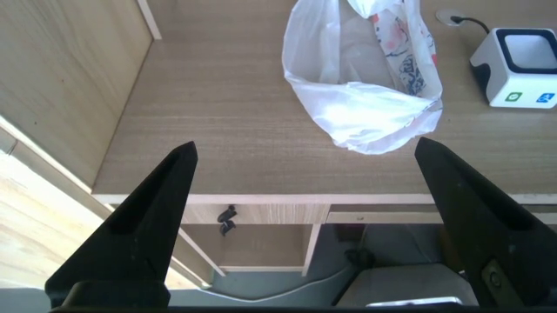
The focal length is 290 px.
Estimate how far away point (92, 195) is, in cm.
36.2
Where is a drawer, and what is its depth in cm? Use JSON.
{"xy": [200, 213], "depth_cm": 43.6}
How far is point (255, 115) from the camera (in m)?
0.431
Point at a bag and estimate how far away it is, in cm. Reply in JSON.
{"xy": [360, 59], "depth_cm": 49.0}
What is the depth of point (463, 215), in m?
0.097
